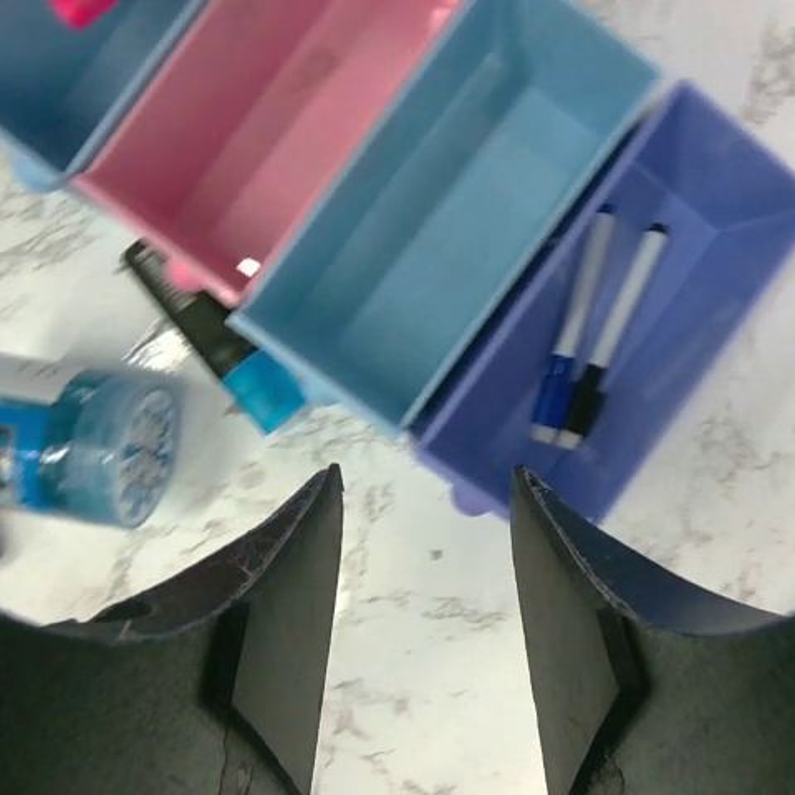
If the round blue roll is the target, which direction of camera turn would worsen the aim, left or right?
Right
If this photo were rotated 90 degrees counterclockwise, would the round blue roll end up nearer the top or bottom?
Bottom
